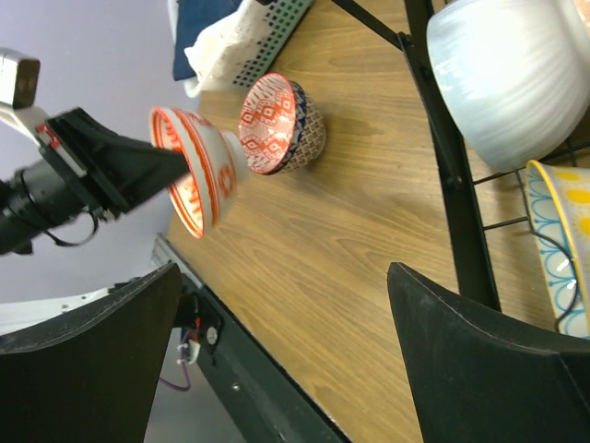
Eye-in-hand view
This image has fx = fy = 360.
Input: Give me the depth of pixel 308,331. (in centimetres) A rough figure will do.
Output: 44 centimetres
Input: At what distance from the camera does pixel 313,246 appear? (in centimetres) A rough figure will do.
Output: 45 centimetres
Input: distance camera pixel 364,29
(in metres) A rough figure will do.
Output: 0.43 metres
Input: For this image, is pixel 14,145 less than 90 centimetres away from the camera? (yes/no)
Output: Yes
